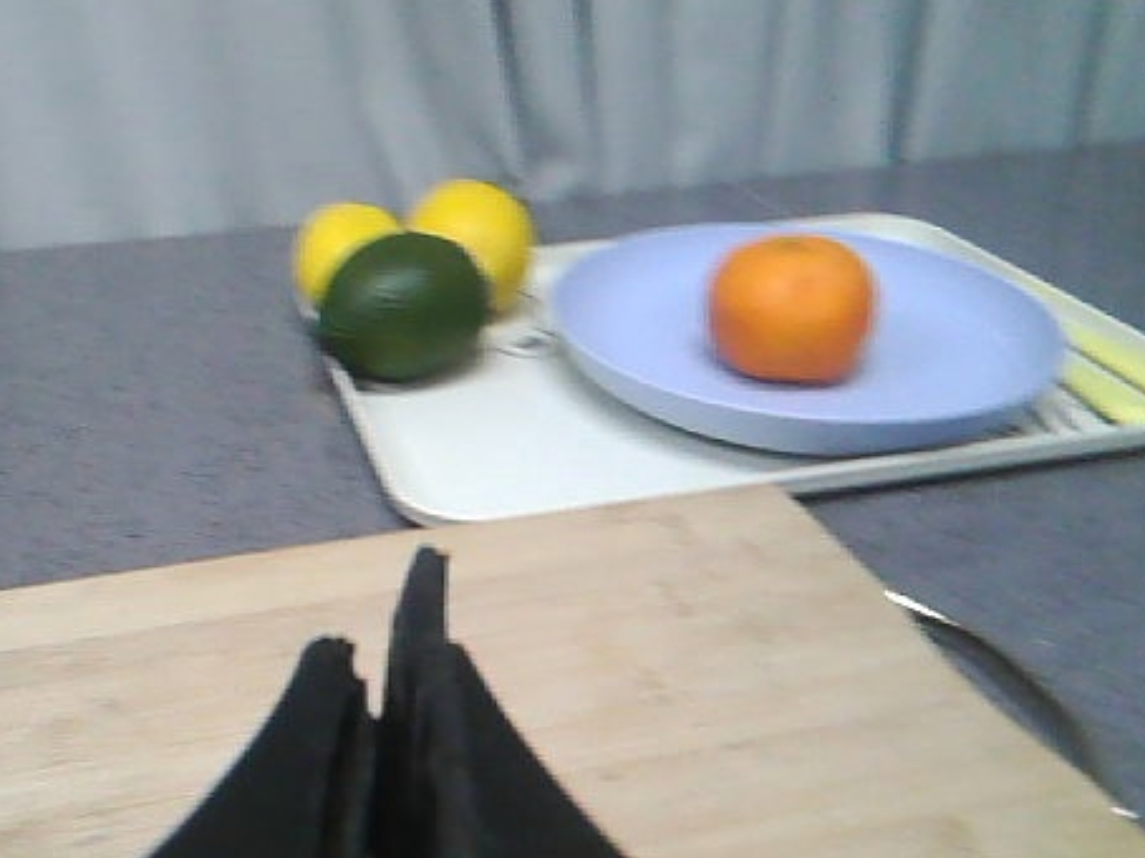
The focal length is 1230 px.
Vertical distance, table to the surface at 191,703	0.016 metres
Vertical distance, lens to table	0.257 metres
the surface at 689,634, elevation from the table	0.015 metres
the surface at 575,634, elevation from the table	0.015 metres
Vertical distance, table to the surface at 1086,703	0.000 metres
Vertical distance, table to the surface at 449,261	0.060 metres
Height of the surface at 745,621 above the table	0.015 metres
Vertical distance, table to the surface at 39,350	0.000 metres
